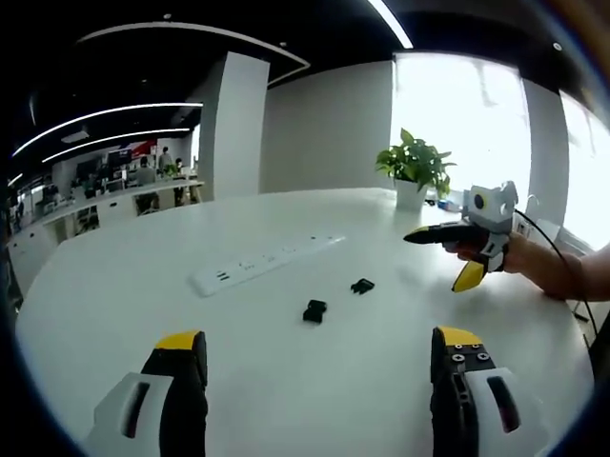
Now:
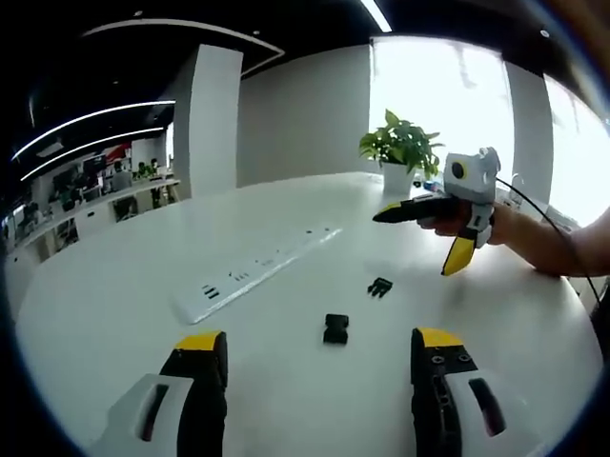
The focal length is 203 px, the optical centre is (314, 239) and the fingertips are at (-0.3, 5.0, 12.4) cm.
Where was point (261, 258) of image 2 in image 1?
[268, 254]
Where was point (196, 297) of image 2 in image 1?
[210, 278]
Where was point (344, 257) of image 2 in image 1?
[342, 261]
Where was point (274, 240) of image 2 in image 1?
[282, 241]
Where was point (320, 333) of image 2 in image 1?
[301, 314]
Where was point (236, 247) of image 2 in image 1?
[248, 244]
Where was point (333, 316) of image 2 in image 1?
[316, 302]
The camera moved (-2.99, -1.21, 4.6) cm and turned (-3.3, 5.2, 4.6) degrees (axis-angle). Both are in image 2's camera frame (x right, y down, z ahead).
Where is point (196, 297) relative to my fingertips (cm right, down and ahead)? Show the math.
Match in image 1: (210, 278)
Lens distortion: too large to triangulate
Estimated depth ≈ 18.8 cm
Right of the camera ≈ -12.8 cm
Down from the camera ≈ 6.4 cm
From the fingertips = (right, down, depth) - fingertips = (-12.8, 6.4, 18.8) - (-0.3, 5.0, 12.4) = (-12.5, 1.4, 6.4) cm
Between the fingers? no
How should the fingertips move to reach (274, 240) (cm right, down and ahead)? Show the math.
Match in image 1: (282, 241)
Lens distortion: small
With the camera's turn undone = (282, 241) rotated by (3.3, -5.2, -4.6) degrees = (263, 233)
Disparity in x = 263 - 274 = -11 px
Pixels from centre = 263 - 314 = -51 px
Depth = (focal length * move right - pixels from centre * move ahead) / disparity = (203 * (-2.99) - (-51) * 4.6) / (-11) = (-606.97 - (-234.6)) / (-11) = -372.37 / (-11) = 33.9 cm
Right of the camera = (x - centre x) * depth / focal length = (274 - 314) * 33.9 / 203 = -6.7 cm
Down from the camera = (y - centre y) * depth / focal length = (240 - 239) * 33.9 / 203 = 0.2 cm
From the fingertips = (right, down, depth) - fingertips = (-6.7, 0.2, 33.9) - (-0.3, 5.0, 12.4) = (-6.4, -4.8, 21.5) cm
Between the fingers? no
